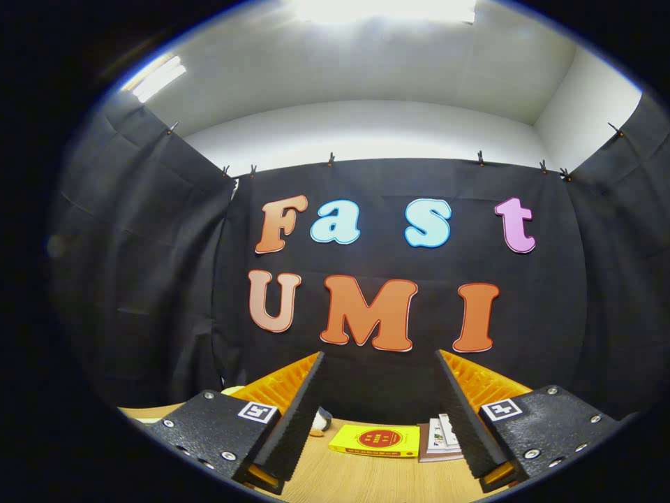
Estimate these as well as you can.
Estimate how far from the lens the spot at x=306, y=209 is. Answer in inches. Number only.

47.7

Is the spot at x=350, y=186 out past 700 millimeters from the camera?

Yes

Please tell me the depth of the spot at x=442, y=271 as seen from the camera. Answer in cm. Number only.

82.6

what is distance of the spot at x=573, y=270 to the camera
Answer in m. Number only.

0.577

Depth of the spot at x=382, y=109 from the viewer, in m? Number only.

1.909

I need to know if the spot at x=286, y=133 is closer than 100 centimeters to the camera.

No

